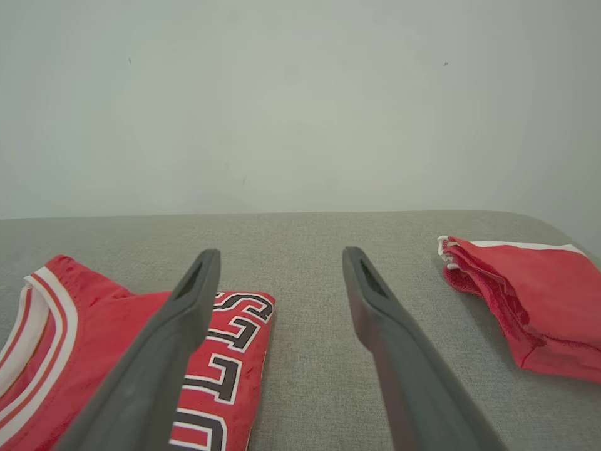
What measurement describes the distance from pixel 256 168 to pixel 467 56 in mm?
423

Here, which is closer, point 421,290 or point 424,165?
point 421,290

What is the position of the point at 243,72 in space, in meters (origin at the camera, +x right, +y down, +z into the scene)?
(-0.103, -0.276, 0.570)

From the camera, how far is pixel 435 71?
0.550m

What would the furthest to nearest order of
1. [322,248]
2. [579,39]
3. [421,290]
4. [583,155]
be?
[583,155] → [579,39] → [322,248] → [421,290]

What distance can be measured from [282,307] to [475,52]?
0.548 metres

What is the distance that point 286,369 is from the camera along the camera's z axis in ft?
0.712

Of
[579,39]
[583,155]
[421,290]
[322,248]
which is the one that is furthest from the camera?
[583,155]

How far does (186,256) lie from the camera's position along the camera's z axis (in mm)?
357

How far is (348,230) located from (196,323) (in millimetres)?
338

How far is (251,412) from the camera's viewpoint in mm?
175

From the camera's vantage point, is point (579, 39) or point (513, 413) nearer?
point (513, 413)

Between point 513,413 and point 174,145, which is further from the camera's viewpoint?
point 174,145

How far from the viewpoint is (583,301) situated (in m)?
0.217

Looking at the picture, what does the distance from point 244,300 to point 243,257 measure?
0.120m

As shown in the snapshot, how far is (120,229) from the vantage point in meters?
0.445

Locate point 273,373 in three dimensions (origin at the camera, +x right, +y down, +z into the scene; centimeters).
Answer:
(-2.0, 10.8, 21.5)

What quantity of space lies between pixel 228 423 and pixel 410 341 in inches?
5.49

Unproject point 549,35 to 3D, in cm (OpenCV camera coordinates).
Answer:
(41.3, -31.5, 51.6)

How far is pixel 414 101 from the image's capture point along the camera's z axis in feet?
1.875

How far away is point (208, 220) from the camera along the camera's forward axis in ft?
1.528

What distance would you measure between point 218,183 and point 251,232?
11.40 inches

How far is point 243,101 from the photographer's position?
59.1cm
